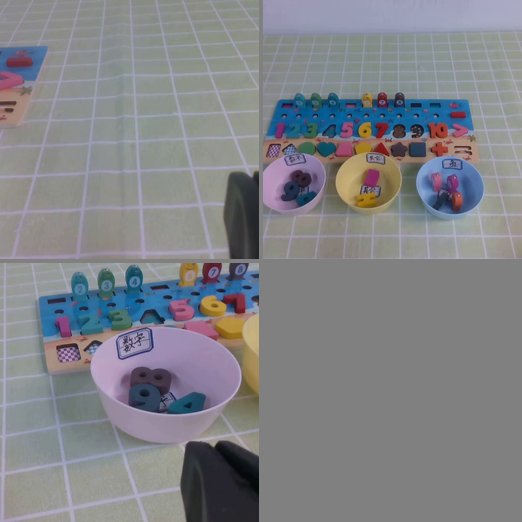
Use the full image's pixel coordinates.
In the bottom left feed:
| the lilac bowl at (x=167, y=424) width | 4 inches |
